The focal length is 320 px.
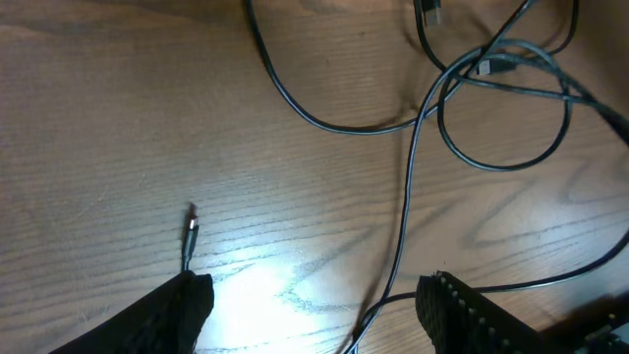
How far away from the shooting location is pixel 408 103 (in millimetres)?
283

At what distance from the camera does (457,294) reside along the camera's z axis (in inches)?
3.14

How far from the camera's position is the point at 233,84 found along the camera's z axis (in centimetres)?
23.3

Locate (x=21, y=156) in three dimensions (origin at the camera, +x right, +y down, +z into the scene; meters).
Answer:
(-0.184, -0.013, 0.197)

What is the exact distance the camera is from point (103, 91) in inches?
8.15

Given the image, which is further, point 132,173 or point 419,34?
point 419,34

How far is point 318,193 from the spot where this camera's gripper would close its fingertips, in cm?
17.2

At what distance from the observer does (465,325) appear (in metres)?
0.076

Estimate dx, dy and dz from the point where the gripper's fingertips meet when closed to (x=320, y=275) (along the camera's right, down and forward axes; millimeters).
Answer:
(5, 51, 182)

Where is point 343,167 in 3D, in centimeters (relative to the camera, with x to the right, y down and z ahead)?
(2.3, -0.9, 27.1)

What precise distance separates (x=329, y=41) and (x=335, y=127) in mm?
67

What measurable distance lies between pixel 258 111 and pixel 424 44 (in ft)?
0.512

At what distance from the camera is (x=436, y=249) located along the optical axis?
1.034ft

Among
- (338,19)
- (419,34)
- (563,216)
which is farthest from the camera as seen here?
(563,216)

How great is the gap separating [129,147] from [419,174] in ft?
0.779

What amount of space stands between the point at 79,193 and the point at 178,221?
2.55 inches

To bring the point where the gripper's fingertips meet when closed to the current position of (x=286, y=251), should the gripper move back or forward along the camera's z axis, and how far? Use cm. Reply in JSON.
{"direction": "forward", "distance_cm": 16.8}

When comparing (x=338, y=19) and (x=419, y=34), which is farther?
(x=419, y=34)

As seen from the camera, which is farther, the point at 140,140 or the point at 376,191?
the point at 376,191

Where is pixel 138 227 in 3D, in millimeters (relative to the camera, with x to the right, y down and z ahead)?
(-126, 35, 225)

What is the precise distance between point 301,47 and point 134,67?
0.118 meters

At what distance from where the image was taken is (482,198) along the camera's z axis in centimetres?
32.5

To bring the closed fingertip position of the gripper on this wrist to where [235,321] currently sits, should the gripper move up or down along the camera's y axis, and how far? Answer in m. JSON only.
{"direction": "down", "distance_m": 0.082}

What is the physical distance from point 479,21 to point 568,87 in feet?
0.458

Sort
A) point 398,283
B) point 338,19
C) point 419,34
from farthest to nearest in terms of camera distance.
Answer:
point 398,283, point 419,34, point 338,19

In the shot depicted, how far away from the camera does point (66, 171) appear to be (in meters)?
0.206

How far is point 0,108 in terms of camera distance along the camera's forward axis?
7.52 inches
